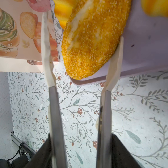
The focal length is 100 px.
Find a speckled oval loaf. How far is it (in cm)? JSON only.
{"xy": [92, 35], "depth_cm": 12.7}
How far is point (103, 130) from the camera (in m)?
0.085
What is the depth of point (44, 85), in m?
0.333
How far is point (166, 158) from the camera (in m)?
0.134
